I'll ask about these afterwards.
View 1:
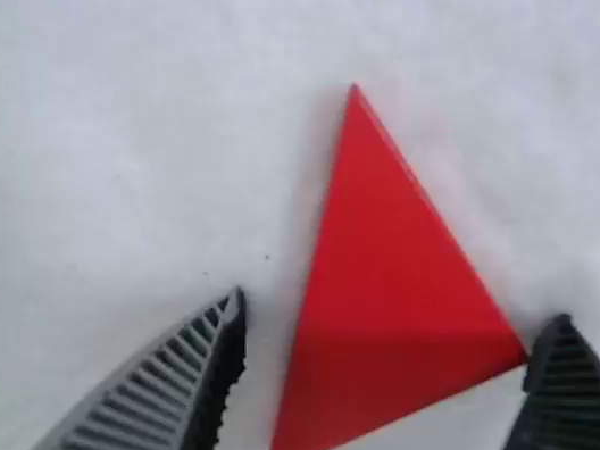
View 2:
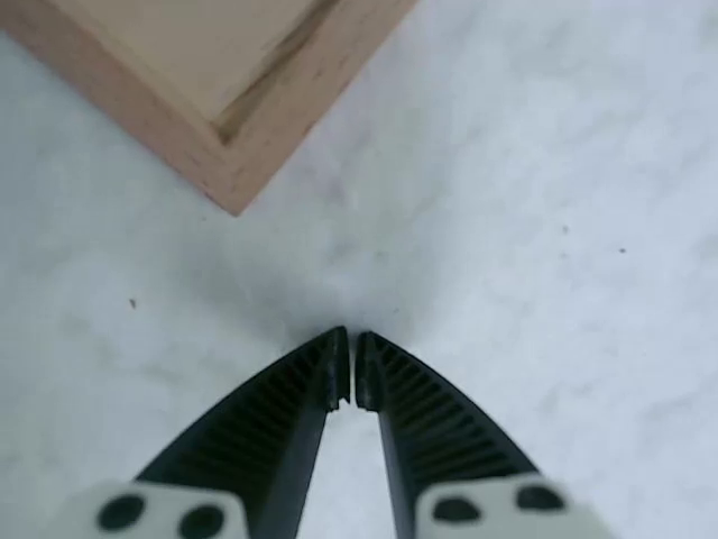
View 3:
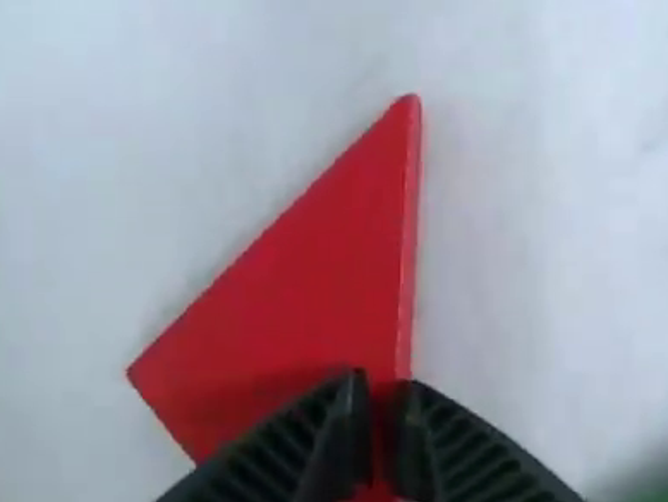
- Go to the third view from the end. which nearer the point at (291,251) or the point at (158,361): The point at (158,361)
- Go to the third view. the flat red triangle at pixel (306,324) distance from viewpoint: 135mm
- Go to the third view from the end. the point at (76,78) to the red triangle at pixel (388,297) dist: 80mm
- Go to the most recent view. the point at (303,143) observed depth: 134mm
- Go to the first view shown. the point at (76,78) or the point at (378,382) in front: The point at (76,78)
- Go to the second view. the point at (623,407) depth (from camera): 124mm
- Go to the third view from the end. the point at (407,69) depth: 102mm
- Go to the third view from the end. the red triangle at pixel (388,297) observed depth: 116mm
